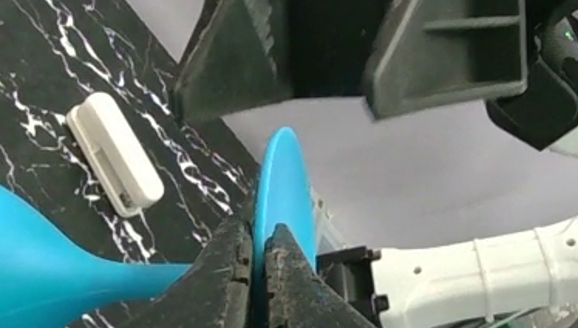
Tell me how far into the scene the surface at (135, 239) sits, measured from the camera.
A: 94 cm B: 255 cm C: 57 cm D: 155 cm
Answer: C
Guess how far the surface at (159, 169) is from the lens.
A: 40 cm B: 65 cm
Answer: B
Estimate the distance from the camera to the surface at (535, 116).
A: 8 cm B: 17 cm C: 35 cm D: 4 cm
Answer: C
